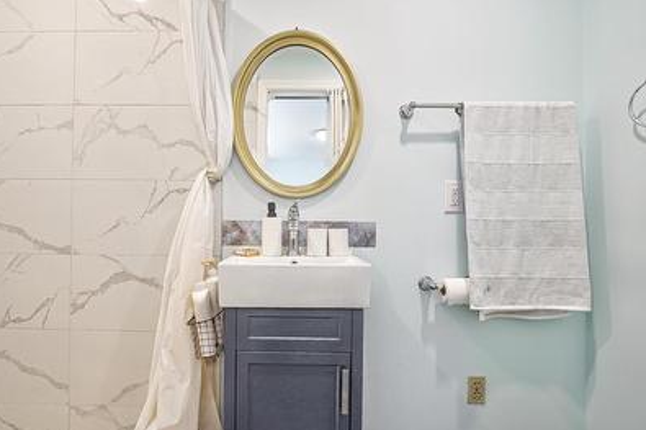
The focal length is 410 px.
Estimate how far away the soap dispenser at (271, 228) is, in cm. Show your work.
Endpoints: (271, 201), (271, 256)
True span ≈ 22.3 cm
Span in the image = 256 - 201 = 55 px
Distance = focal length · true span / span in the image = 410 · 22.3 / 55 = 166.2 cm
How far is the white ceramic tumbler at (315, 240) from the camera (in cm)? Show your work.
Endpoints: (317, 227), (317, 256)
True span ≈ 12.0 cm
Span in the image = 256 - 227 = 29 px
Distance = focal length · true span / span in the image = 410 · 12.0 / 29 = 169.7 cm
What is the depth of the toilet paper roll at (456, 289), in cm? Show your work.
Endpoints: (440, 291), (469, 291)
True span ≈ 11.7 cm
Span in the image = 469 - 440 = 29 px
Distance = focal length · true span / span in the image = 410 · 11.7 / 29 = 165.4 cm
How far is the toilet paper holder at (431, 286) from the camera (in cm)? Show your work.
Endpoints: (417, 283), (445, 286)
True span ≈ 12.1 cm
Span in the image = √((445 - 417)² + (286 - 283)²) = 28 px
Distance = focal length · true span / span in the image = 410 · 12.1 / 28 = 177.2 cm
